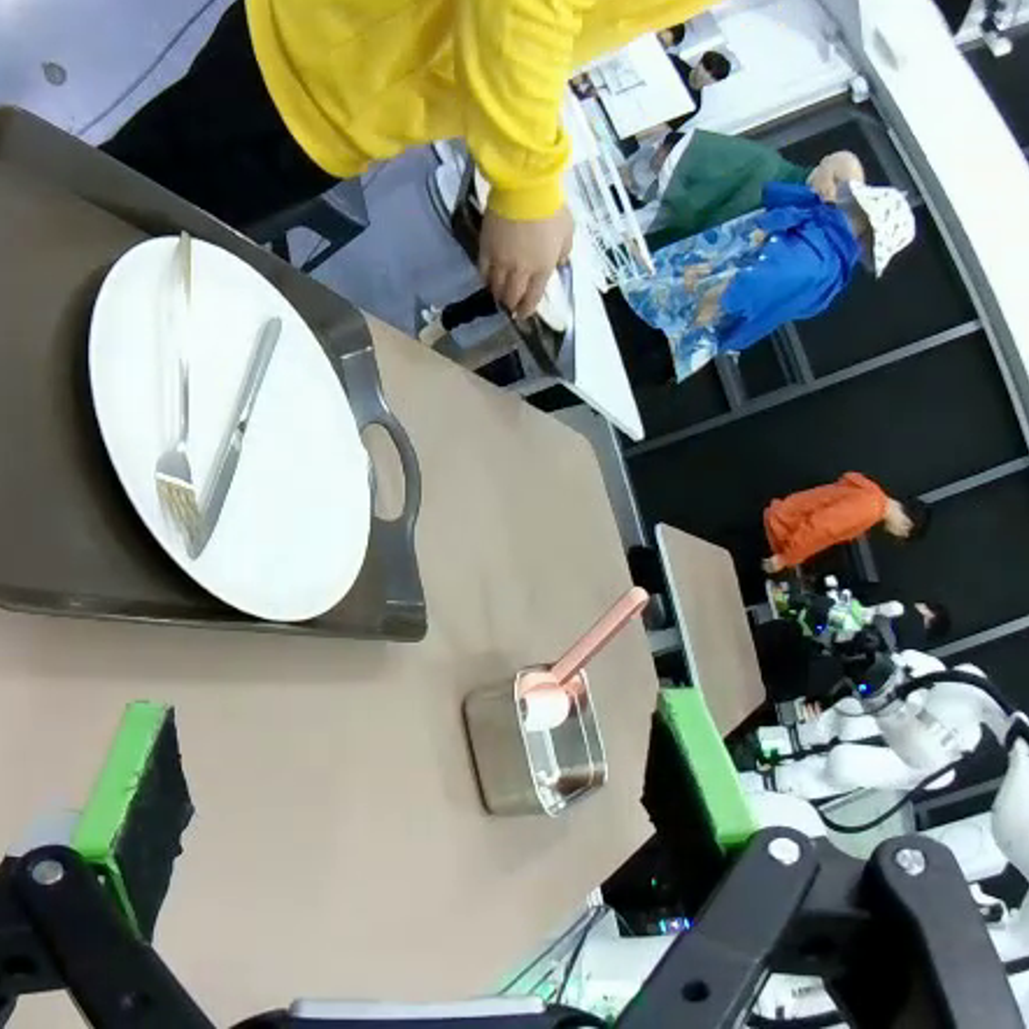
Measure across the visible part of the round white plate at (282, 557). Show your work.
Actual size: about 25.1 cm
Edges: (137, 246), (320, 612)
Size in pixels = sqrt((320 - 137)^2 + (612 - 246)^2) = 409 px
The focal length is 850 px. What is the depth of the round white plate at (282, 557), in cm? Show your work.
Distance from the camera = focal length * actual size / size in pixels = 850 * 25.1 / 409 = 52.2 cm
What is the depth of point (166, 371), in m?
0.482
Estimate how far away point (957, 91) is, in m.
3.453
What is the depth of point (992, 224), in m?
3.394
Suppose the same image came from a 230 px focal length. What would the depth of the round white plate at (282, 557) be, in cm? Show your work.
Distance from the camera = focal length * actual size / size in pixels = 230 * 25.1 / 409 = 14.1 cm
